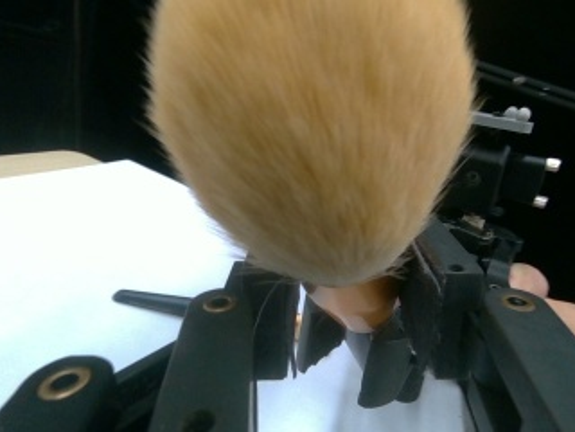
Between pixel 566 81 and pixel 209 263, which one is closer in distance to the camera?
pixel 209 263

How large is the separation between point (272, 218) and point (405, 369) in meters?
0.057

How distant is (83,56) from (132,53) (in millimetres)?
172

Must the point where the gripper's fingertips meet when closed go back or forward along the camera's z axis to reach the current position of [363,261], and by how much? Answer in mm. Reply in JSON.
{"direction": "back", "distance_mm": 45}

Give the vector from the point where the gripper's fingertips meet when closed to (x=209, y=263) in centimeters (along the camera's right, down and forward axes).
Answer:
(-9.4, 4.0, 28.2)

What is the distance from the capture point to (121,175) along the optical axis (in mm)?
532

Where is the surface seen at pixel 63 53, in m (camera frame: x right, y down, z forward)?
(-0.672, -0.490, 1.207)

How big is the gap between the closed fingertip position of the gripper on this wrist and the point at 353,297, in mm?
27

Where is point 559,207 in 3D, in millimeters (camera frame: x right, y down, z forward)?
(668, -20, 914)

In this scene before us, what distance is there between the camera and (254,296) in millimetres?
79

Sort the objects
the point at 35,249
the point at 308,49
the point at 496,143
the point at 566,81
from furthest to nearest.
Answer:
the point at 566,81 > the point at 35,249 > the point at 496,143 > the point at 308,49

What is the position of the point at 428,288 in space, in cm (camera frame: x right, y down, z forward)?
(2.9, 1.5, 7.8)

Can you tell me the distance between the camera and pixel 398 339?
0.089 meters

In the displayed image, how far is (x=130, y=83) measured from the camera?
1.255m

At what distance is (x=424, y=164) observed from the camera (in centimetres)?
6.1

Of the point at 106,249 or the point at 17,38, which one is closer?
the point at 106,249

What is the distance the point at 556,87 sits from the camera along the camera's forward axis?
874 millimetres

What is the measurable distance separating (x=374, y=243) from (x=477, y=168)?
0.141 metres

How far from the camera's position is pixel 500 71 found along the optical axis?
0.923 m

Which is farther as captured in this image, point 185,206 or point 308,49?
point 185,206

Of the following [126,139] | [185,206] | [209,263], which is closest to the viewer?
[209,263]

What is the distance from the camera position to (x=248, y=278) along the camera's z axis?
0.268 feet

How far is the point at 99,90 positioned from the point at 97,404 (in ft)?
4.800

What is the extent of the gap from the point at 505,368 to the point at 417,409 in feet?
0.883

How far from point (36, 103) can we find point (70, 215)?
1.049 meters

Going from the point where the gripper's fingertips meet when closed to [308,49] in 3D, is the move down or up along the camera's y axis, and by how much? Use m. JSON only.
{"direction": "up", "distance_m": 0.030}

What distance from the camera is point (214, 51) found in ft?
0.177
